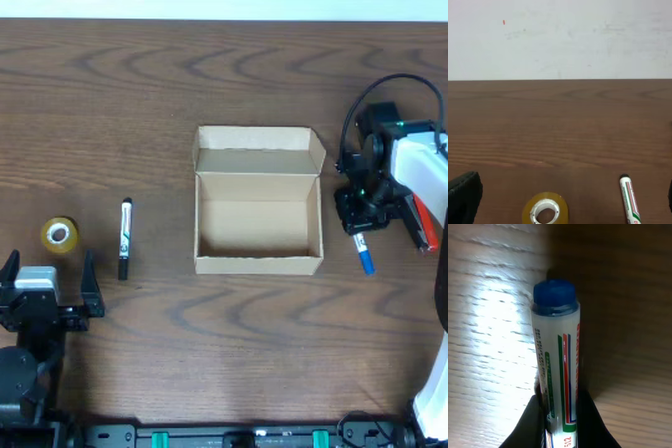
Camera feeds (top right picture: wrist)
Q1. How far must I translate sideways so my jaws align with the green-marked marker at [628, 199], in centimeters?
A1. right 7.0 centimeters

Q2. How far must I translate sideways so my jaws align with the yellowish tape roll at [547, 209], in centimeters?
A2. left 3.4 centimeters

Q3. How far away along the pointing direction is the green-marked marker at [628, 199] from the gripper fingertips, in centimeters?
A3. approximately 10.9 centimeters

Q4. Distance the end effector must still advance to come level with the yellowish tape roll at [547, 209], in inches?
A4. approximately 4.1 inches

